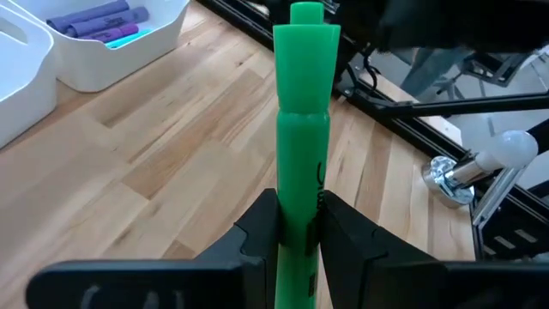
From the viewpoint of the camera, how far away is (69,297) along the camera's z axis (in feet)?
0.115

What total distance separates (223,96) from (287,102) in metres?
0.360

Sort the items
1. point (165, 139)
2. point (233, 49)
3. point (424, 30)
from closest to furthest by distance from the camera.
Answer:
1. point (424, 30)
2. point (165, 139)
3. point (233, 49)

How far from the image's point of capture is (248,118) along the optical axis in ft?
1.361

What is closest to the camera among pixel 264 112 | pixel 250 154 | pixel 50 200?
pixel 50 200

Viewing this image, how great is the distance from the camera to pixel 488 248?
2.051ft

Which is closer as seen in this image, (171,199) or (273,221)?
(273,221)

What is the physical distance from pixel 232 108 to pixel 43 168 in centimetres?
23.2

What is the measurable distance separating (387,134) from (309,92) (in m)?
0.509

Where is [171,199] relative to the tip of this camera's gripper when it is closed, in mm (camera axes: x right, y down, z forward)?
(-124, 27, 191)

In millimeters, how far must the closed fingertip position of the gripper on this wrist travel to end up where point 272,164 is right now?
276

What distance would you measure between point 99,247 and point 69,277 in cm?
26.3

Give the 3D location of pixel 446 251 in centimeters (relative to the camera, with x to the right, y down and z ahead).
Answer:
(26.3, 14.6, 42.4)

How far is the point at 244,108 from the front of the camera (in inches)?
16.66

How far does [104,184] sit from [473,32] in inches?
12.74

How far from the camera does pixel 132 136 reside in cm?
32.3

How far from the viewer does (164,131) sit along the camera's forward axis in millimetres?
344

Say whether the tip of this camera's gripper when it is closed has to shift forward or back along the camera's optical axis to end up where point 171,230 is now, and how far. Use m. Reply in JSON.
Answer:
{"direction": "forward", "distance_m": 0.174}

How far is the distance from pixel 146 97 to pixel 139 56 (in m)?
0.055

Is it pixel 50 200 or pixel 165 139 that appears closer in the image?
pixel 50 200

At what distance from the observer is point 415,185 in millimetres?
487

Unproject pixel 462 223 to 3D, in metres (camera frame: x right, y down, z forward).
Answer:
(0.326, 0.116, 0.480)

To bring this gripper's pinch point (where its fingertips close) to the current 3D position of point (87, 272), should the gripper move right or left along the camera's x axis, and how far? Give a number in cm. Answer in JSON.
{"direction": "left", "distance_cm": 3.3}

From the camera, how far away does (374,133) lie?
0.524 meters

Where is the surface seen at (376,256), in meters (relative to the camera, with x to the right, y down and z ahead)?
(0.022, 0.022, 0.060)

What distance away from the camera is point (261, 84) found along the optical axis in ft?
1.542
